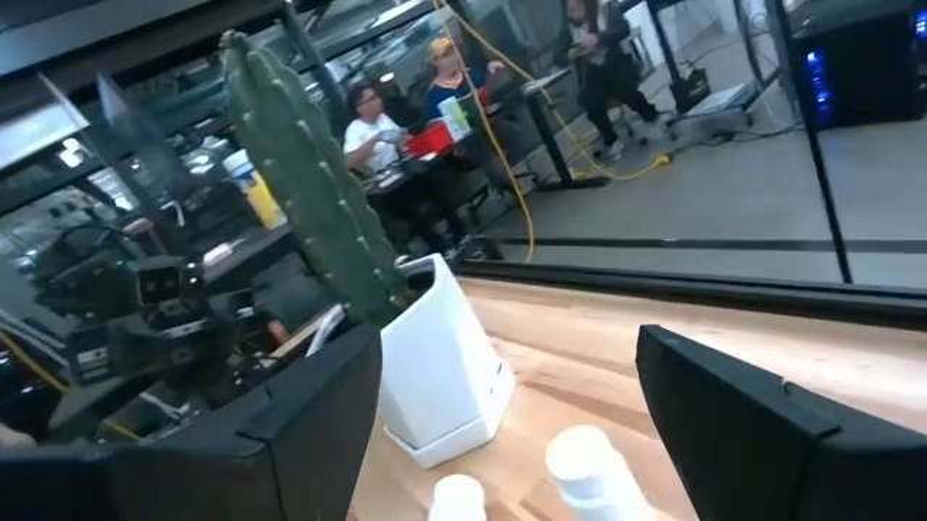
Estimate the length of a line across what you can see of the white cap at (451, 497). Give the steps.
True size ≈ 3.7 cm
Endpoints: (433, 497), (484, 497)
Apparent size = 484 - 433 = 51 px
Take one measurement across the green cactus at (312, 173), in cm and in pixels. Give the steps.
True size ≈ 6.0 cm
Endpoints: (274, 196), (343, 156)
Apparent size = √((343 - 274)² + (196 - 156)²) = 80 px
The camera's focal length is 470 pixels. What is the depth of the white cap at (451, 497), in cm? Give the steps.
Depth = focal length · true size / apparent size = 470 · 3.7 / 51 = 34.1 cm
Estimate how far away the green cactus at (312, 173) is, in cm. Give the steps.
Depth = focal length · true size / apparent size = 470 · 6.0 / 80 = 35.2 cm
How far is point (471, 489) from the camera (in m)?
0.34
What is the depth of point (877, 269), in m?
1.45
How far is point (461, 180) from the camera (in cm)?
312.7
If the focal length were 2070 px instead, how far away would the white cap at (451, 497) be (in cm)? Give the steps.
Depth = focal length · true size / apparent size = 2070 · 3.7 / 51 = 150.2 cm
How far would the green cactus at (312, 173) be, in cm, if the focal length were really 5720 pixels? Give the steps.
Depth = focal length · true size / apparent size = 5720 · 6.0 / 80 = 429.0 cm
